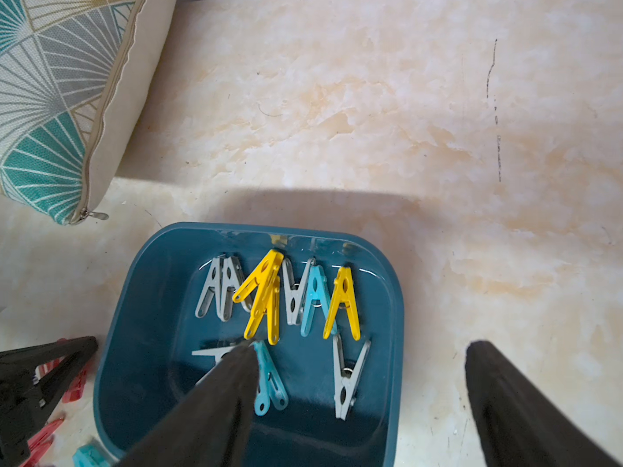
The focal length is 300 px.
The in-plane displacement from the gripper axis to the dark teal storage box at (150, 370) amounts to 18.8 centimetres to the left and 16.2 centimetres down.
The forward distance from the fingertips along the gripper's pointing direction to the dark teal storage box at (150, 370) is 11.1 centimetres.
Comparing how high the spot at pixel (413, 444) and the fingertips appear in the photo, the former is lower.
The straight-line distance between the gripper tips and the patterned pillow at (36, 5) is 43.1 centimetres.
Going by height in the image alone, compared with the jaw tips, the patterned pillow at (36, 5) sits higher.
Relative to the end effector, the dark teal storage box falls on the left.
